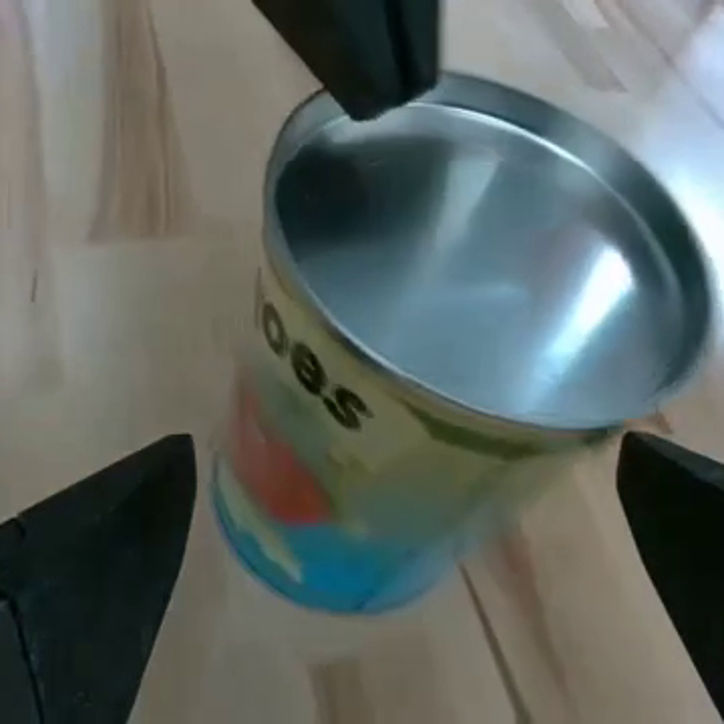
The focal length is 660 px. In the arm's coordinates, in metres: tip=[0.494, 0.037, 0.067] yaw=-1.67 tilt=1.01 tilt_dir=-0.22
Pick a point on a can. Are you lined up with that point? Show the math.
Can: pixel (447, 342)
Where the gripper would land, going straight down: (424, 474)
Gap right in the picture ≈ -0.005 m (measured in the arm's xy plane; from this camera angle, the point appears right of the landing spot)
Gap up in the picture ≈ 0.006 m
Picture right, in the arm's axes = (cos(yaw), sin(yaw)) = (cos(-1.67), sin(-1.67)) = (-0.099, -0.995)
Picture up, in the arm's axes = (-sin(yaw), cos(yaw)) = (0.995, -0.099)
Move = gap right × picture right + gap up × picture up = -0.005 × (-0.099, -0.995) + 0.006 × (0.995, -0.099) = (0.006, 0.004) m
New position = tip + move = (0.494, 0.037) + (0.006, 0.004) = (0.500, 0.041) m
Distance to move = √(0.006² + 0.004²) = 0.007 m
Lined up (within 0.02 m)? 0.007 < 0.02, so yes
